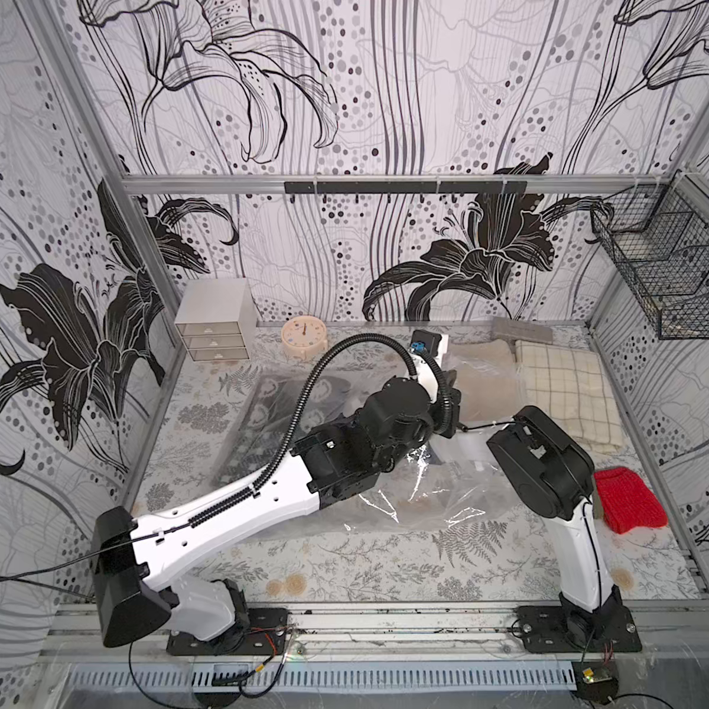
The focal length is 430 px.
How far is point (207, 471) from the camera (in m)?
0.953
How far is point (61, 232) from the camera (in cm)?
77.4
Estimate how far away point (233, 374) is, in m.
1.121
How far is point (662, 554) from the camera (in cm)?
83.2
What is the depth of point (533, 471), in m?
0.559
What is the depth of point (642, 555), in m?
0.831
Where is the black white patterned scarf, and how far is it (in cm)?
(281, 399), 90.4 cm
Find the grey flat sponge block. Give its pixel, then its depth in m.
(508, 329), 1.181 m
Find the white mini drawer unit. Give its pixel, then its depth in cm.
(215, 318), 106.5 cm
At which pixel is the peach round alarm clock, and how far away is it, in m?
(304, 337), 1.174 m
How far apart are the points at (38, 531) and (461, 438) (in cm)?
73.2
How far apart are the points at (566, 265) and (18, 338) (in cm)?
118.5
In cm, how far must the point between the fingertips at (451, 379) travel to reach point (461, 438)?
9.8
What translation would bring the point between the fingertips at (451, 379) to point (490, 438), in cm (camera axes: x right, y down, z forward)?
4.4, 8.1, -5.4
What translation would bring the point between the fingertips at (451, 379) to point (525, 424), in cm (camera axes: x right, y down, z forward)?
9.8, 6.4, -4.2
